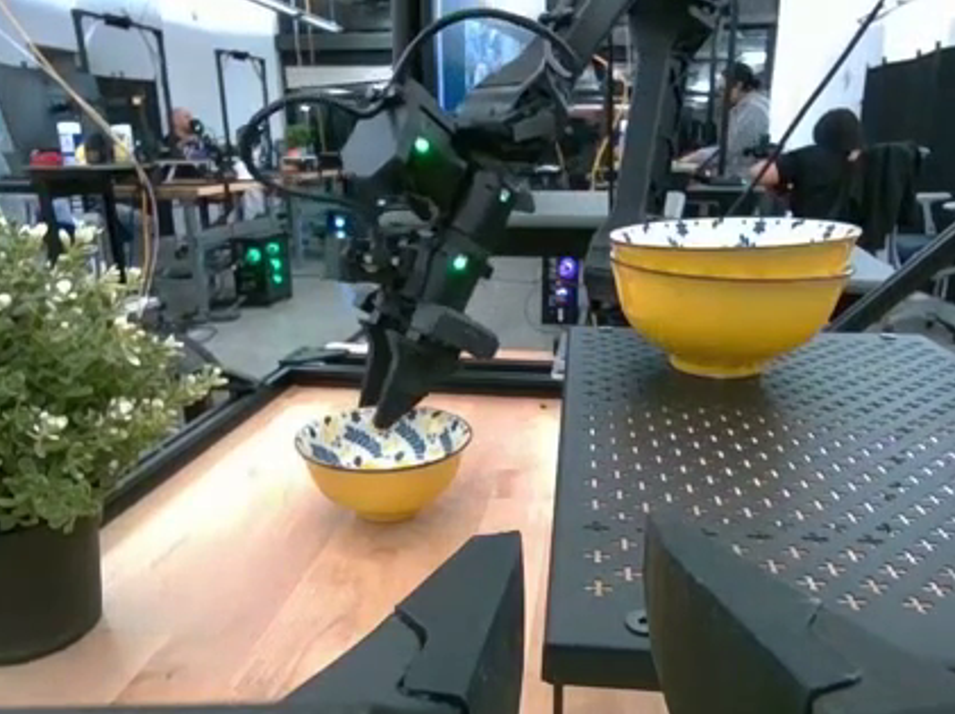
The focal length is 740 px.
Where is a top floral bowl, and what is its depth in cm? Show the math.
Position in the image: (806, 257)
Endpoints: (613, 248), (851, 248)
Apparent size = 851 - 613 = 238 px
Physical size ≈ 11.9 cm
Depth = focal length · physical size / apparent size = 740 · 11.9 / 238 = 37.0 cm
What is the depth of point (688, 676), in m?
0.084
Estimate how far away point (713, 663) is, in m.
0.076
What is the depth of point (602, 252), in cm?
72.4
